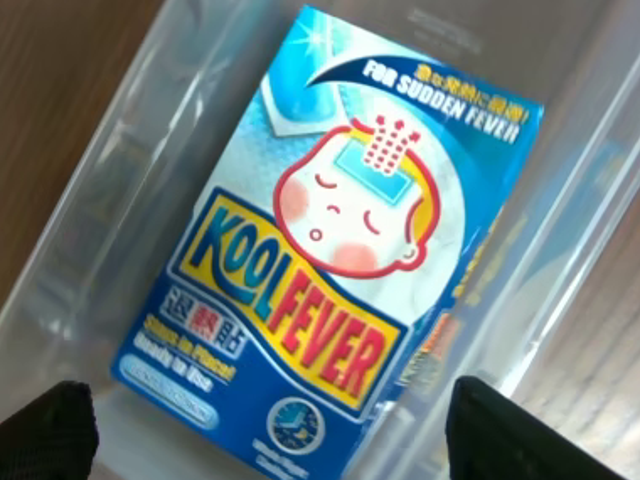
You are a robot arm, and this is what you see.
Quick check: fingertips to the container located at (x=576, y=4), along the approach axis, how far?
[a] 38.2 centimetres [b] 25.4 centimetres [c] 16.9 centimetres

c

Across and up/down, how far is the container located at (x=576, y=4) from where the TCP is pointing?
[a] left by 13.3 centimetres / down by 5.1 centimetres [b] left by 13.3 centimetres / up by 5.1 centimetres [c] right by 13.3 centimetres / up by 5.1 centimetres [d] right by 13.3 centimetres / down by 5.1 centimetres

c

